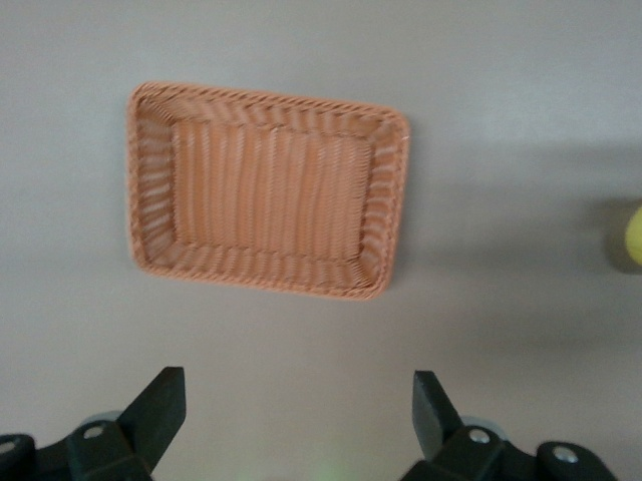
Prompt: Which is the more distant of the spot at 558,318 and the basket at 386,200?
A. the spot at 558,318
B. the basket at 386,200
Response: A.

Prompt: Let me know whether the spot at 201,304 is farther from the camera than 1000 mm.
A. No
B. Yes
Response: A.

Prompt: How far off is the spot at 438,243 from whoever took this picture?
A. 554 mm
B. 321 mm
Response: A.

